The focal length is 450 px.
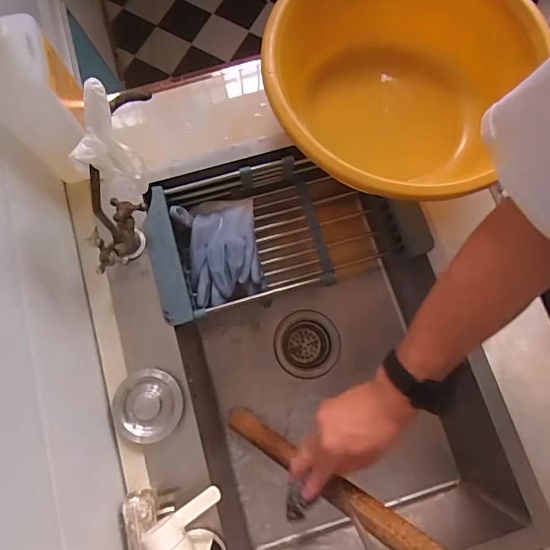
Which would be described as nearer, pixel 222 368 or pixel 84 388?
pixel 84 388

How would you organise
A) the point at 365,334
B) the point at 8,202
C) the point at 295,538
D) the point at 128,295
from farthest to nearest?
the point at 365,334 > the point at 295,538 > the point at 128,295 > the point at 8,202

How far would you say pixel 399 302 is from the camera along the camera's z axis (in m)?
0.783

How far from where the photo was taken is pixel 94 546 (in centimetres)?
50.9

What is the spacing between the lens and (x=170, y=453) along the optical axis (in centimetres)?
58.3

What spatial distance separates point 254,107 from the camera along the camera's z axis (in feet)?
2.162

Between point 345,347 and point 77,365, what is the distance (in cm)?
42.1

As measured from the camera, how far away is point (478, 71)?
637 millimetres

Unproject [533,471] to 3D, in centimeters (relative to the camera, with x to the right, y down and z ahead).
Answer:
(31.5, 23.6, 58.1)

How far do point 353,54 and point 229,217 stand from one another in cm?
30.6

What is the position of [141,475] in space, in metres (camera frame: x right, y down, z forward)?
(-0.160, 0.235, 0.563)

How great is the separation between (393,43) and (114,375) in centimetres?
60.4

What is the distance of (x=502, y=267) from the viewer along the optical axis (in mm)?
422

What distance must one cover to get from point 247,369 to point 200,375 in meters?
0.077

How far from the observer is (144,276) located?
629 millimetres

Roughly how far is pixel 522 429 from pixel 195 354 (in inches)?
18.50

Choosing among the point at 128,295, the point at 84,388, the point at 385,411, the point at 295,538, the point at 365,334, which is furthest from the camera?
the point at 365,334

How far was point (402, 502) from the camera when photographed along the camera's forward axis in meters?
0.705

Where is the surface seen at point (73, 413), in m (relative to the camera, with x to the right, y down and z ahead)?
(-0.242, 0.162, 0.556)

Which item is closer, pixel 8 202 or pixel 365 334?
pixel 8 202

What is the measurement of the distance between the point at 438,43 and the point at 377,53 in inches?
3.44

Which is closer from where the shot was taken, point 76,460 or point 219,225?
point 76,460

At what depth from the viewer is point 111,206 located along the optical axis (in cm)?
57.7
